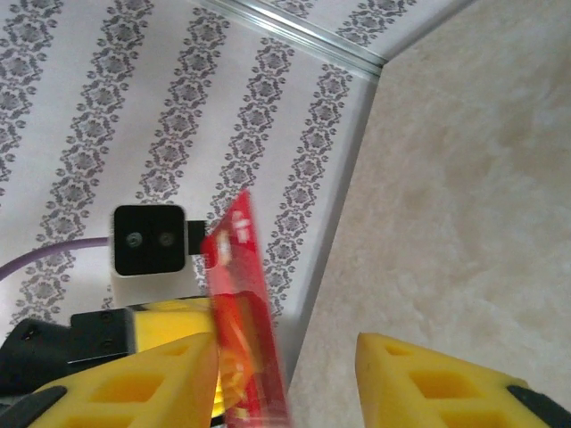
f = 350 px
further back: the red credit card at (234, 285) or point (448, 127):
point (448, 127)
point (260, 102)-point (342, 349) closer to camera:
point (342, 349)
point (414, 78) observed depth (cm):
55.1
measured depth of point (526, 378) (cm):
26.0
